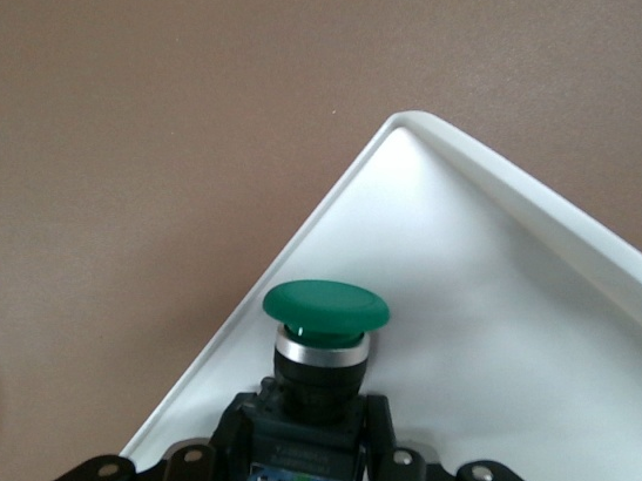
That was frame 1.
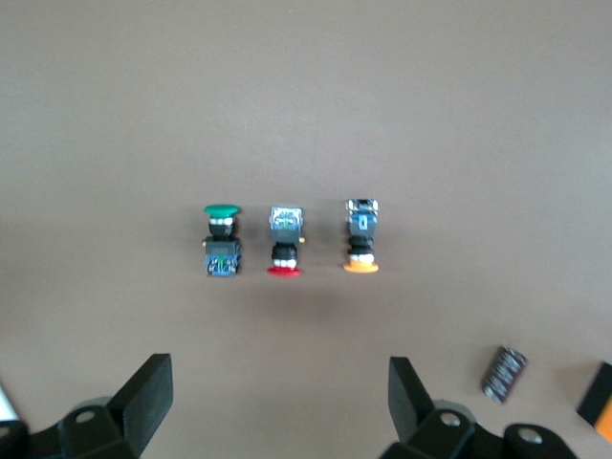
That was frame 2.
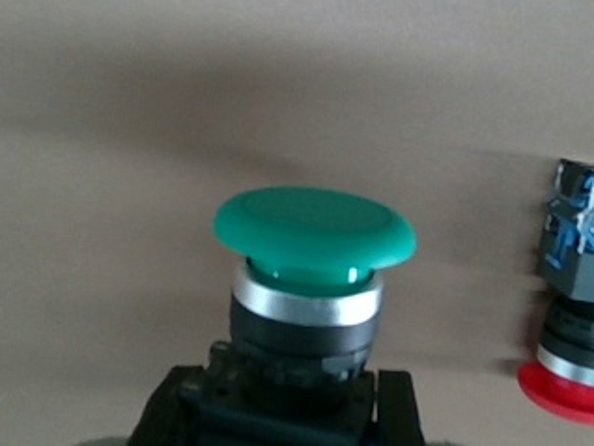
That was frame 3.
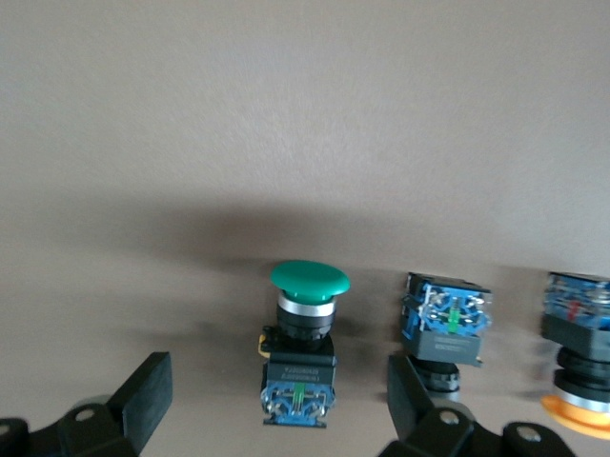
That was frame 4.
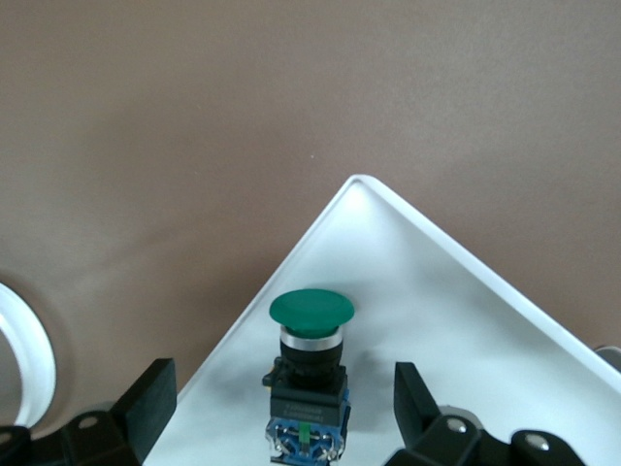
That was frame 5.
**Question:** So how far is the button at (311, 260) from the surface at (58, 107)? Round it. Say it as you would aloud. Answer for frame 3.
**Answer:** Twelve centimetres.

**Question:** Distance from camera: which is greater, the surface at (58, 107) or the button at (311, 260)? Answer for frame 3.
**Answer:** The surface at (58, 107).

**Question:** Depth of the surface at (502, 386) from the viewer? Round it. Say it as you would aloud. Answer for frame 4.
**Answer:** Twenty-two centimetres.

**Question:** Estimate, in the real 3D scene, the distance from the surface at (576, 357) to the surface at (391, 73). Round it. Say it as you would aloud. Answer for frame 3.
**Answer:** Ten centimetres.

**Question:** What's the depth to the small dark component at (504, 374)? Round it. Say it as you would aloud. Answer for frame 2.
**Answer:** Forty-four centimetres.

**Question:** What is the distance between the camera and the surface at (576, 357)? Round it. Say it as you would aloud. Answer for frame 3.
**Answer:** Twenty-two centimetres.

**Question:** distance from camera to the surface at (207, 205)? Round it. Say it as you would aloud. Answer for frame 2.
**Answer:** Forty-three centimetres.

